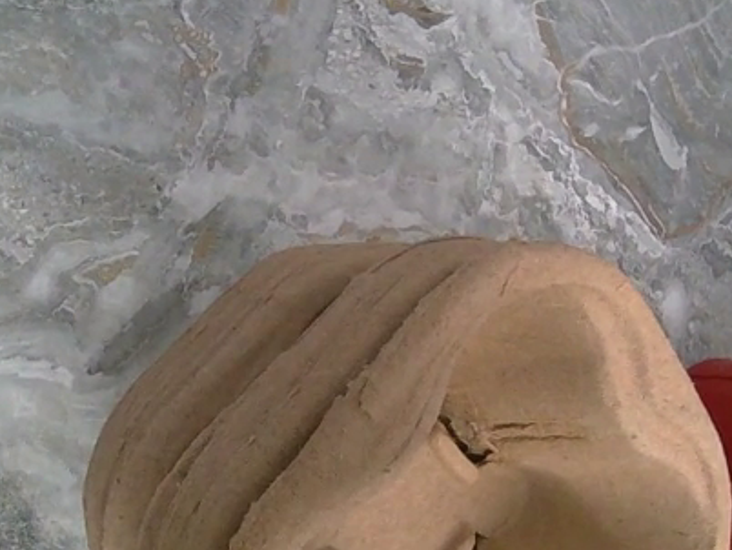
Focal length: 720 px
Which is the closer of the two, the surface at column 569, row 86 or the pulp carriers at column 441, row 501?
pulp carriers at column 441, row 501

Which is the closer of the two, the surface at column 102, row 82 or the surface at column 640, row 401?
surface at column 640, row 401

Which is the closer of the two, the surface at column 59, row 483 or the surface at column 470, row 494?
surface at column 470, row 494

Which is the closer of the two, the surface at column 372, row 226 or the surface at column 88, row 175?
surface at column 88, row 175

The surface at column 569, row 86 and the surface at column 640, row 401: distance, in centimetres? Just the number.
18.4

